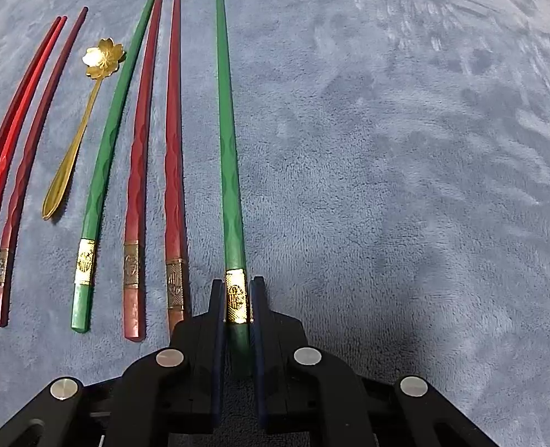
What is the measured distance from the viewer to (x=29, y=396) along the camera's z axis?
113 mm

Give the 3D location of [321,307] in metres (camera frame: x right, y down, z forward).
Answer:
(0.017, 0.031, 0.122)

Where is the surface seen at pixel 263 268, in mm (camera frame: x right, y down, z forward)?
(-4, 17, 129)

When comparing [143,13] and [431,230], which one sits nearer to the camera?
[431,230]

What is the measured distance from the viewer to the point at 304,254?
0.428 ft

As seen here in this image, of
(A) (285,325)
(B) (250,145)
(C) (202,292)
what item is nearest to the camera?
(A) (285,325)

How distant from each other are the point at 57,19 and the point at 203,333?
28.2cm

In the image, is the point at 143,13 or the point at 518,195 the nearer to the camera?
the point at 518,195

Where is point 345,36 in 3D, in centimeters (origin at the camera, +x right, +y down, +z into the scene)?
(4.2, -10.5, 17.1)

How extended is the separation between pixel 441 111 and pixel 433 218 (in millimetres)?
58

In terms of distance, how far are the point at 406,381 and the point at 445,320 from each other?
0.056 m

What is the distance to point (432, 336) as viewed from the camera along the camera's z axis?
0.115 m

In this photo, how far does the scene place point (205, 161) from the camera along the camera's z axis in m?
0.148

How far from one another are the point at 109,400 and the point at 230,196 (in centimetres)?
9.2

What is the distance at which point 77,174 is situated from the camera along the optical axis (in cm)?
15.1

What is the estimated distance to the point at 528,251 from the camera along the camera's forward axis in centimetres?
12.2

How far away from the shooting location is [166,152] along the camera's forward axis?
15.0cm

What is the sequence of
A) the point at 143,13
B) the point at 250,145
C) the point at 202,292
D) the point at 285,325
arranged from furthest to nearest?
the point at 143,13 → the point at 250,145 → the point at 202,292 → the point at 285,325

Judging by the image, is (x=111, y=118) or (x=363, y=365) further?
(x=111, y=118)

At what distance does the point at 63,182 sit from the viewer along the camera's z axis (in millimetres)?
147

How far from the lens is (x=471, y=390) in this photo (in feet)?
0.344

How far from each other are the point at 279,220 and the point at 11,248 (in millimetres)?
136

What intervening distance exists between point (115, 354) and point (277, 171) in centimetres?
10.1
